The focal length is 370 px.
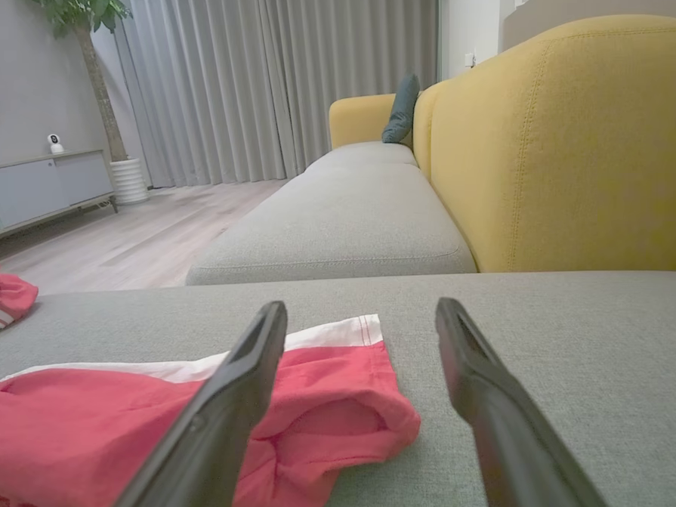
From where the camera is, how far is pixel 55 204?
8.432 ft

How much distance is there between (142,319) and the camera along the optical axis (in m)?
0.427

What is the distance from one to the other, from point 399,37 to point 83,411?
154.61 inches

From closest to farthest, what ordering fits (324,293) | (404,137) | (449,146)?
(324,293), (449,146), (404,137)

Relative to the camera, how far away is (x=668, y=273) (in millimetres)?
452

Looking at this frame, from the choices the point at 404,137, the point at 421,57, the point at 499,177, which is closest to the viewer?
the point at 499,177

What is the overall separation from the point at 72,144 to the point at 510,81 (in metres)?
3.604

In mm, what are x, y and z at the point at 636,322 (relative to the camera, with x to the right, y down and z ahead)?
(277, 63, 323)

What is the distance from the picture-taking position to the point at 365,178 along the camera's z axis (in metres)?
1.258

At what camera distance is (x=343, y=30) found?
11.584 ft

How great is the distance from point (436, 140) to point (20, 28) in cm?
316.7

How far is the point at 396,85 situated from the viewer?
3.618m

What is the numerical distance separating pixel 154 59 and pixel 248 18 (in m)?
1.013

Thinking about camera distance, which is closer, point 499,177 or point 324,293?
point 324,293

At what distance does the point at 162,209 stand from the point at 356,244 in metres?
2.765

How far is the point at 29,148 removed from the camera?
9.145ft

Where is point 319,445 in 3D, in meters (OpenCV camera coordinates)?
(-0.010, 0.100, 0.188)

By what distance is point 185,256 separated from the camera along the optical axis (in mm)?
1889

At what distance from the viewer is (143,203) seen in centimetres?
339.9

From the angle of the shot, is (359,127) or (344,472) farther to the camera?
(359,127)

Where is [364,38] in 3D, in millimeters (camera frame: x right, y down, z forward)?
(246, -1961, 3530)

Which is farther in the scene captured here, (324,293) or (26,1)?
(26,1)

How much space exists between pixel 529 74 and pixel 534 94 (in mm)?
34
